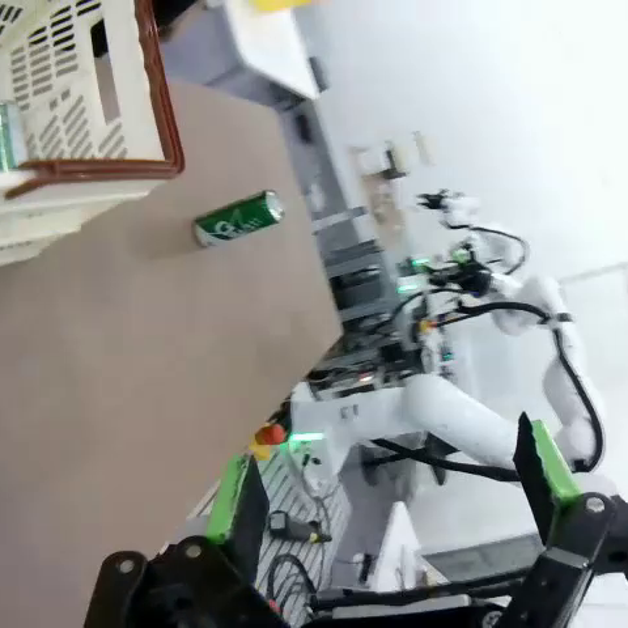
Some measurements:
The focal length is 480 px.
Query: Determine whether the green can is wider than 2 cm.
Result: yes
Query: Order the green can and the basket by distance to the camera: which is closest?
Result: basket
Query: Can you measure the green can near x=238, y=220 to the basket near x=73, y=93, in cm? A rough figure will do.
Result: 34
